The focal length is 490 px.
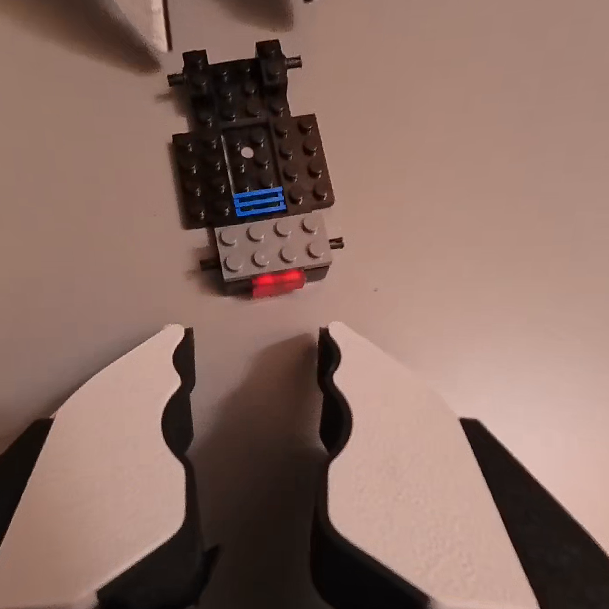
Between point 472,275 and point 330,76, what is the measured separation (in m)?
0.085

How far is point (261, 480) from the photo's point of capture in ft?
0.458

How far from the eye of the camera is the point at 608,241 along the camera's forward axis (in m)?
0.178

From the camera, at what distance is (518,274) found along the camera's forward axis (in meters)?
0.170

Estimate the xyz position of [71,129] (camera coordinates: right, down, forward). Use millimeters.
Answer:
(-80, -58, 166)

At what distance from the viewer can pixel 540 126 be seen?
7.41 inches

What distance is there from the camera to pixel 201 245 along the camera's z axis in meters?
0.159

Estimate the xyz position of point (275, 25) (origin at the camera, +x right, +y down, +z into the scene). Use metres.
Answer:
(-0.013, -0.097, 0.188)

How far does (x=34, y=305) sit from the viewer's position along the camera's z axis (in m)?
0.147

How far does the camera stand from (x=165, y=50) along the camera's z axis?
166mm

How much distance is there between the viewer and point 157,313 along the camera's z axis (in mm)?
151

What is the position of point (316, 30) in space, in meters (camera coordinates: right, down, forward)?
(0.002, -0.096, 0.189)

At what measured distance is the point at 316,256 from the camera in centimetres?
14.6
